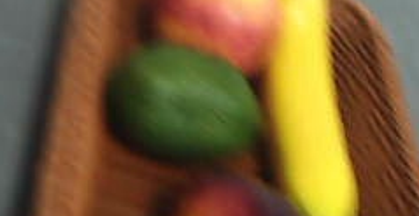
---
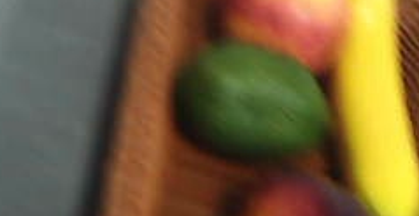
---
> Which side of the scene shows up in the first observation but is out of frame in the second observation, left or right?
Right
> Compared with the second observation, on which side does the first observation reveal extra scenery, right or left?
Right
